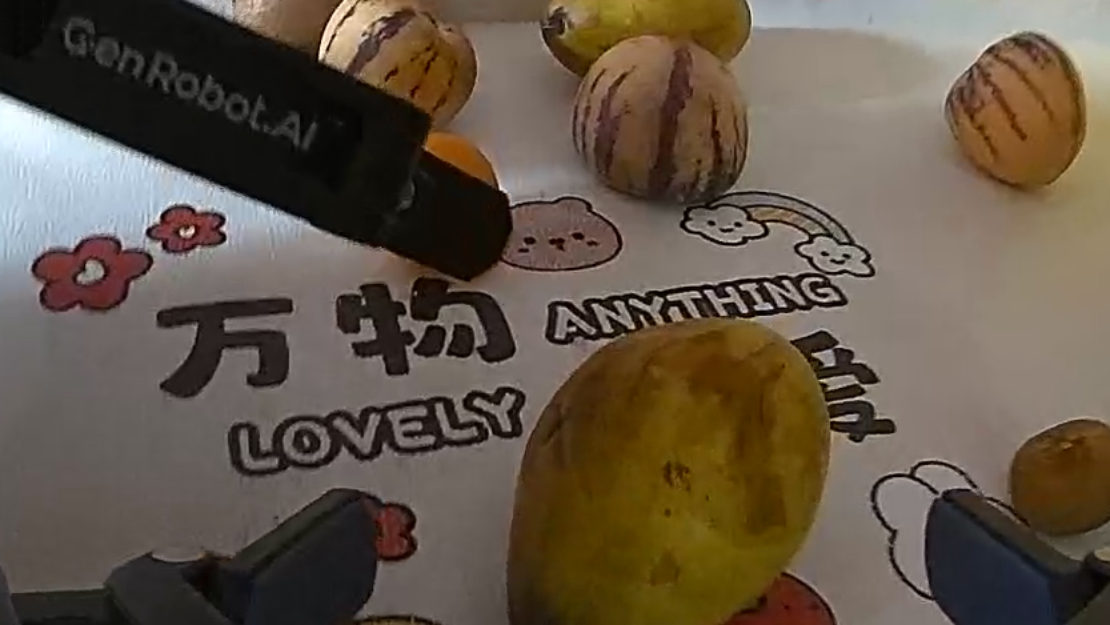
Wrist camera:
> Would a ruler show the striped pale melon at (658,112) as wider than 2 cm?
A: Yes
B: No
A
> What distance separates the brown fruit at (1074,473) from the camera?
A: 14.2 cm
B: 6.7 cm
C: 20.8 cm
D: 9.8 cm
C
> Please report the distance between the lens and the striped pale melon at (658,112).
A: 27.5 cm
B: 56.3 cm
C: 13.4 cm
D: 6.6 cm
A
